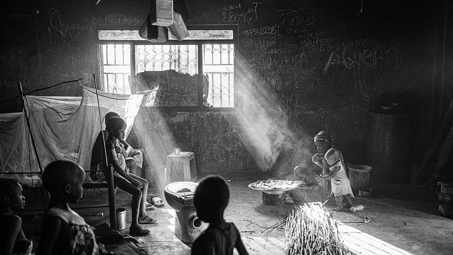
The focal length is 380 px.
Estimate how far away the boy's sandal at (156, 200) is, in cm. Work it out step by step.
Edge pixels: (147, 197), (163, 203)
Actual size ≈ 31.3 cm
Size in the image = √((163 − 147)² + (203 − 197)²) = 17 px
Depth = focal length × actual size ÷ size in the image = 380 × 31.3 ÷ 17 = 699.6 cm
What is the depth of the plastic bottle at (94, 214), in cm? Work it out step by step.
Edge pixels: (84, 213), (103, 214)
Actual size ≈ 31.7 cm
Size in the image = √((103 − 84)² + (214 − 213)²) = 19 px
Depth = focal length × actual size ÷ size in the image = 380 × 31.7 ÷ 19 = 634.0 cm
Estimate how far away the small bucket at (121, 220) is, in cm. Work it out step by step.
Edge pixels: (121, 207), (121, 230)
Actual size ≈ 33.5 cm
Size in the image = 230 − 207 = 23 px
Depth = focal length × actual size ÷ size in the image = 380 × 33.5 ÷ 23 = 553.5 cm
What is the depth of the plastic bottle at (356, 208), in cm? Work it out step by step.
Edge pixels: (349, 209), (365, 207)
Actual size ≈ 26.3 cm
Size in the image = √((365 − 349)² + (209 − 207)²) = 16 px
Depth = focal length × actual size ÷ size in the image = 380 × 26.3 ÷ 16 = 624.6 cm
